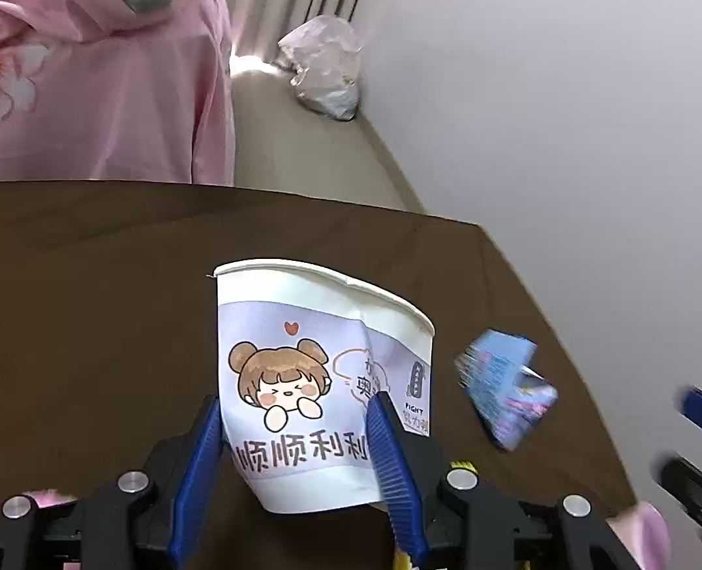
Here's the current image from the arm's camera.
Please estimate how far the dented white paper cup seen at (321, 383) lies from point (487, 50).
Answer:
1164 millimetres
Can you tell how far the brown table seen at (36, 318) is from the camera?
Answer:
145 millimetres
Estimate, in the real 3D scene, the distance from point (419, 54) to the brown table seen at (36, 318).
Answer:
1457 millimetres
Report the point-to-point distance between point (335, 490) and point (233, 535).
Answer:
58 millimetres
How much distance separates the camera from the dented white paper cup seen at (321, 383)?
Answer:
125 millimetres
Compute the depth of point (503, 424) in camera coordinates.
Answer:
219 millimetres
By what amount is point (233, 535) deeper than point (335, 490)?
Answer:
20 millimetres
